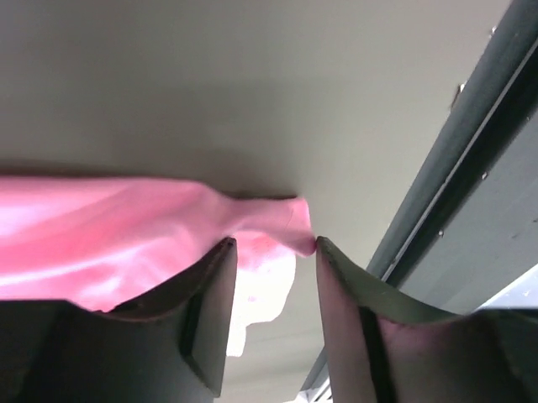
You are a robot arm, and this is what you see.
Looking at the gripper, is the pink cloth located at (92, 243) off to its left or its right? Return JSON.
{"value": "left"}

